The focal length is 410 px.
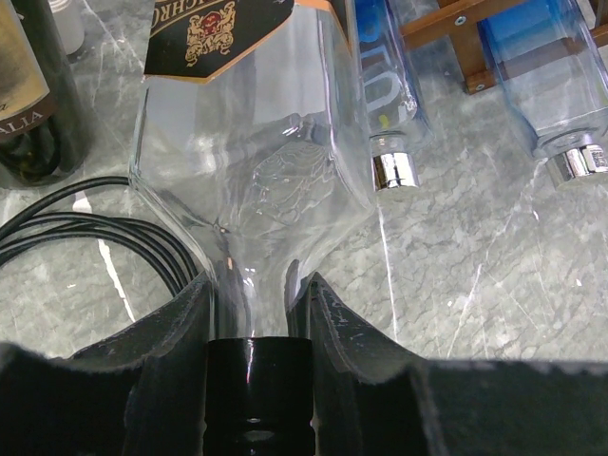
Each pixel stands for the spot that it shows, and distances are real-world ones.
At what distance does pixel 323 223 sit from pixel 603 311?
35.9 centimetres

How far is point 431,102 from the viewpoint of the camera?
1.237 ft

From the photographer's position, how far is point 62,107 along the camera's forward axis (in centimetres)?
20.6

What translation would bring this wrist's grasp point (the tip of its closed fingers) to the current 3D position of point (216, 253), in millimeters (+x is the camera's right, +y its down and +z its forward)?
(-11, -11, -35)

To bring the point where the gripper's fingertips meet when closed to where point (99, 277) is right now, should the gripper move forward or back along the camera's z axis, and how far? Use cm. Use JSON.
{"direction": "forward", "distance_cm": 9.8}

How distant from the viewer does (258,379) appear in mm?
104

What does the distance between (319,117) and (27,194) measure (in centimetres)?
22.6

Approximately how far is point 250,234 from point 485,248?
28.5 cm

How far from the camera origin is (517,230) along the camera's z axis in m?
0.361

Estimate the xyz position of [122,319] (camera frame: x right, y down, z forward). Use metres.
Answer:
(-0.111, 0.056, 0.244)

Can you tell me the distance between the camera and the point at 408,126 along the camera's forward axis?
241 millimetres

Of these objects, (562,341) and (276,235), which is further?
(562,341)

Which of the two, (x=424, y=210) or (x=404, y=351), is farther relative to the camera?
(x=424, y=210)

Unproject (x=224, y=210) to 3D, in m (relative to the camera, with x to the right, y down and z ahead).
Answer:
(-0.021, -0.005, 0.110)

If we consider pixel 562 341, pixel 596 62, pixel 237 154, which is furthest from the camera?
pixel 562 341

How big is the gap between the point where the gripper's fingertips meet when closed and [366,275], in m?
0.166

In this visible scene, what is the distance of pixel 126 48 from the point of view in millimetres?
300

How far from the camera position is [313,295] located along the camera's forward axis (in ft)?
0.380

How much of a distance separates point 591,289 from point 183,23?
393mm

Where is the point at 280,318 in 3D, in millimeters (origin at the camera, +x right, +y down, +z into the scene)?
(-7, 26, 116)

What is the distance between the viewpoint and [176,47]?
11.8 cm

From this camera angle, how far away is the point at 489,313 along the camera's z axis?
326mm

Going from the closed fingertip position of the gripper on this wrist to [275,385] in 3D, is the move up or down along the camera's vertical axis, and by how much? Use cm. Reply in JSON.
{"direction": "down", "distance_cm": 2.2}

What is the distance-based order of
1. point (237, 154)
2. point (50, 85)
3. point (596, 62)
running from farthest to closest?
point (596, 62) > point (50, 85) > point (237, 154)

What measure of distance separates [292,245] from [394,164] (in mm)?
138

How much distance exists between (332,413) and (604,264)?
404 mm

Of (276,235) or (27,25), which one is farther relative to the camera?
(27,25)
